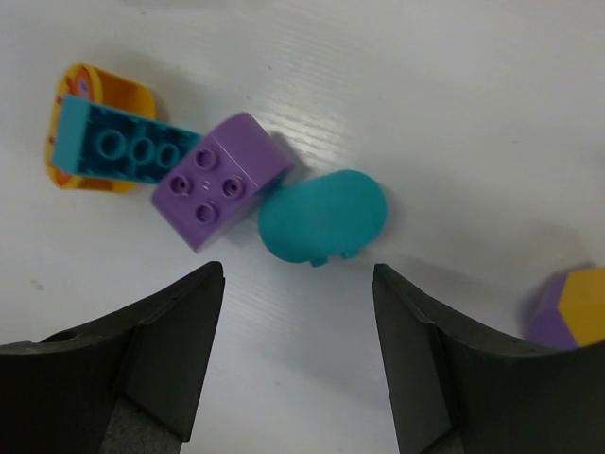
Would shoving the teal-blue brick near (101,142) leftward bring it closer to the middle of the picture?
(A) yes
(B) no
(B) no
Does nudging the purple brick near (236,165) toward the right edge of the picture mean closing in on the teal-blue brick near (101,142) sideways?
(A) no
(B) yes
(A) no
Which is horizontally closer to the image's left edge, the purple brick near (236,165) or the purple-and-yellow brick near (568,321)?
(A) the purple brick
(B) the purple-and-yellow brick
(A) the purple brick
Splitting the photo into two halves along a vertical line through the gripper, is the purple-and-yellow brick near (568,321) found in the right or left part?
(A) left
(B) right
(B) right
